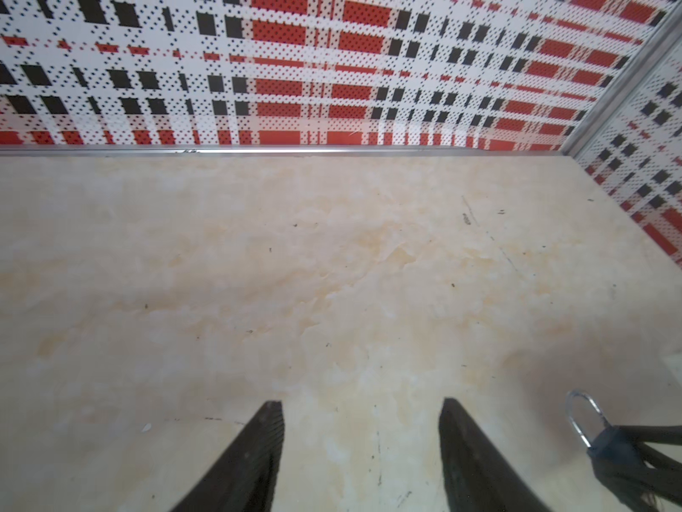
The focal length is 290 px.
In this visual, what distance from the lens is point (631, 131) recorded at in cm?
55.2

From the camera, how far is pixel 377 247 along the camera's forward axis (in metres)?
0.378

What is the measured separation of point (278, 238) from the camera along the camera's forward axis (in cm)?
36.1

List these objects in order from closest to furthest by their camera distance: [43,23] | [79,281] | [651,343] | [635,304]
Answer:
[79,281] < [43,23] < [651,343] < [635,304]

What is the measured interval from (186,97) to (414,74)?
0.350 metres

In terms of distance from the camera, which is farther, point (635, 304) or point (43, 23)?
point (635, 304)

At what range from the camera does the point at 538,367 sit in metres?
0.317

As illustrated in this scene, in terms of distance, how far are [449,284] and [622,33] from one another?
1.827 feet

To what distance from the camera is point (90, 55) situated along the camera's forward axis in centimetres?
35.5

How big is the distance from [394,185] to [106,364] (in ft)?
1.298

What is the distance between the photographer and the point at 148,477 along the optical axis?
0.729 ft

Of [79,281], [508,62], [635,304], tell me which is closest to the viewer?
[79,281]

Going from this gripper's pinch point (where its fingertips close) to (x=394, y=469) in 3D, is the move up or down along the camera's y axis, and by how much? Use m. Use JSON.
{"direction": "down", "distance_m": 0.120}

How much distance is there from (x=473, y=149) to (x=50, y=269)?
656 millimetres

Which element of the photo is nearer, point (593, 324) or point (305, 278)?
point (305, 278)

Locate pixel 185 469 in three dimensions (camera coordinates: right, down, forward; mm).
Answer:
(-117, 151, 228)

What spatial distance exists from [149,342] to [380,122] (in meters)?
0.465

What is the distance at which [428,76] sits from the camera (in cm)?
47.8

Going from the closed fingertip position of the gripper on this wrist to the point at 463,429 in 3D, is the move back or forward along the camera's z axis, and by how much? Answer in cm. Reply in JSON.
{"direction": "back", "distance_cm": 1.8}

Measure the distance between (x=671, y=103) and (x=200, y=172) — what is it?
2.711 feet

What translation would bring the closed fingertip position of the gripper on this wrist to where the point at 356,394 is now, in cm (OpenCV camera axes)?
(1.1, 7.3, 17.9)

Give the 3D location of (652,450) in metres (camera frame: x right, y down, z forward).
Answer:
(0.233, 0.136, 0.200)

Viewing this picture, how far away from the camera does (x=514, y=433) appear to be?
0.897ft

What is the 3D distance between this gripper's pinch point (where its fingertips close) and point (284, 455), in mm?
185

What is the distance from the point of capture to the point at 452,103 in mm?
527

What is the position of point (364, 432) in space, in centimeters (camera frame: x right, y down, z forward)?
(2.2, 14.7, 25.7)

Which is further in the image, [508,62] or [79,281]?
[508,62]
